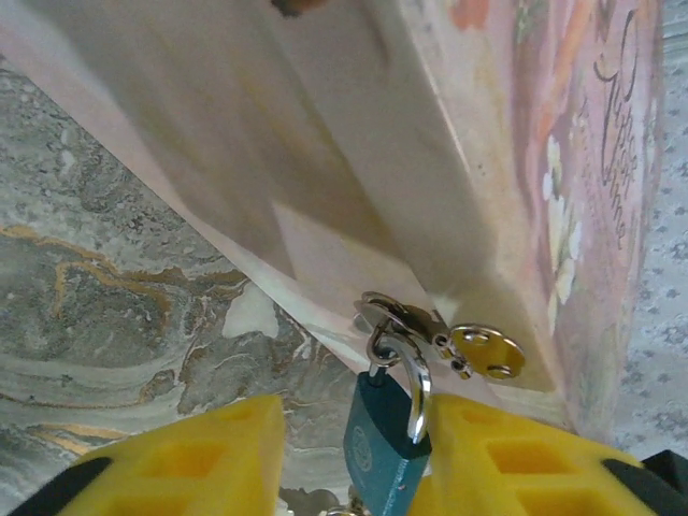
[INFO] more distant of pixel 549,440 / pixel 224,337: pixel 224,337
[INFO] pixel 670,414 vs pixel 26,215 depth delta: 47.1 cm
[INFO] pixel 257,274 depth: 12.2 cm
